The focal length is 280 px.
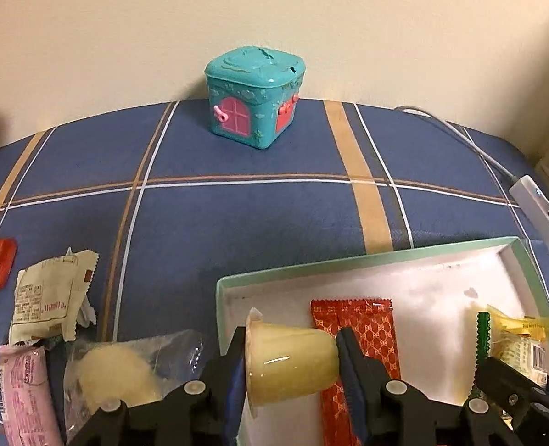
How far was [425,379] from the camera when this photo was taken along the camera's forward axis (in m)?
0.156

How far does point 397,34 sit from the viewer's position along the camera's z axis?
0.279m

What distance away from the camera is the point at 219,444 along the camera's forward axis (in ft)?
0.186

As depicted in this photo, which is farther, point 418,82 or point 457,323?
point 418,82

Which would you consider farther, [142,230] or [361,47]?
[361,47]

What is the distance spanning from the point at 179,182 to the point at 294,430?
21.9 centimetres

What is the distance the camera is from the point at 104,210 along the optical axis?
8.84 inches

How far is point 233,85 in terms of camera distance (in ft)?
0.752

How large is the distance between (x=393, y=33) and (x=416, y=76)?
0.249ft

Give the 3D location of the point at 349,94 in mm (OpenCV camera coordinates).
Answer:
(100, -182, 354)

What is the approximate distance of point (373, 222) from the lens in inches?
9.19

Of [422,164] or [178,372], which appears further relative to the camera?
[422,164]

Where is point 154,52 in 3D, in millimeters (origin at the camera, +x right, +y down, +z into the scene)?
(-148, -217, 280)

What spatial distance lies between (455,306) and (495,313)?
0.040 metres

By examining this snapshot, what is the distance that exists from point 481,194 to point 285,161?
24.6cm

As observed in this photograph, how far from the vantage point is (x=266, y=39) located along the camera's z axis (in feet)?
0.948

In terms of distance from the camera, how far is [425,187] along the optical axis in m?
0.270
